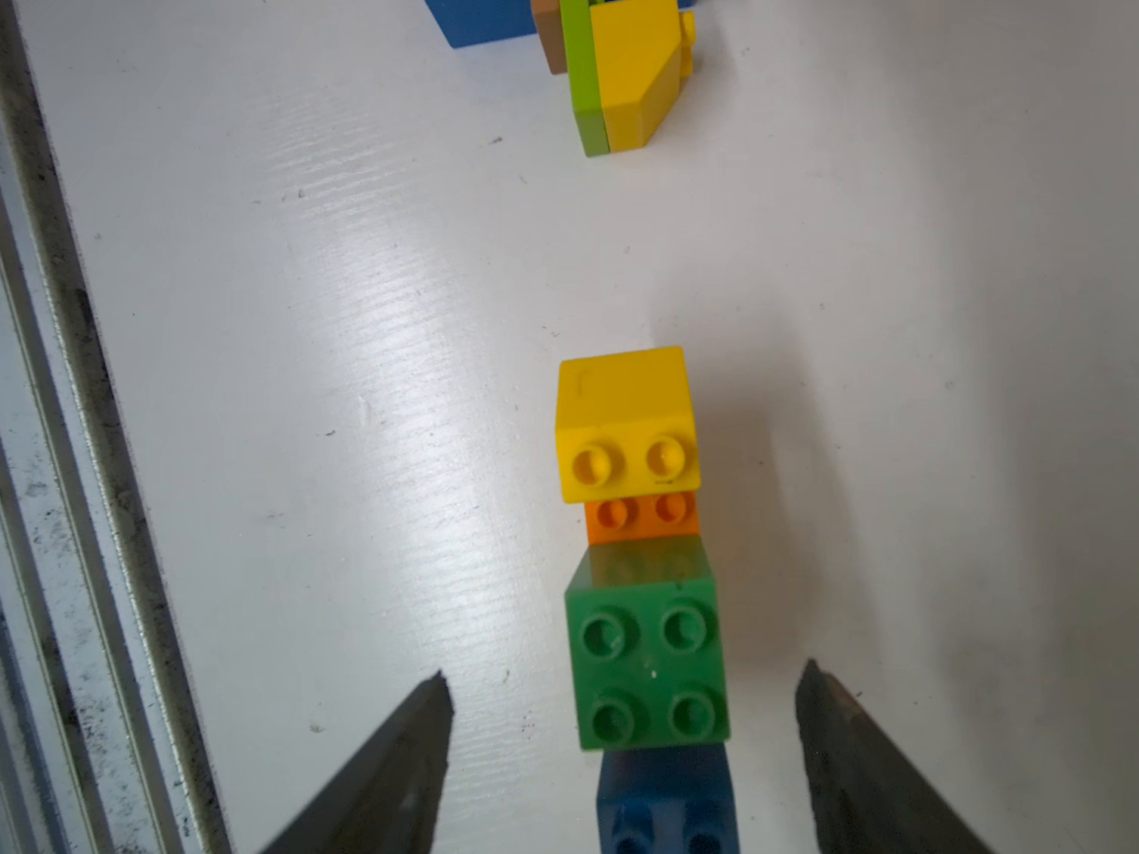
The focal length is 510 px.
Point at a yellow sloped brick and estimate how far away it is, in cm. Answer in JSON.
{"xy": [623, 414], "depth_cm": 12.7}
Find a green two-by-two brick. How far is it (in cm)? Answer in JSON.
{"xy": [645, 653], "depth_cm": 11.1}
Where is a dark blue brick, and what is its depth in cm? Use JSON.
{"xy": [663, 808], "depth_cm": 11.9}
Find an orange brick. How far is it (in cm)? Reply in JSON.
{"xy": [641, 517], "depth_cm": 14.0}
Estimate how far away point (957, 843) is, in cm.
6.3
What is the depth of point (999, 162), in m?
0.189
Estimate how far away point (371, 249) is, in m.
0.201
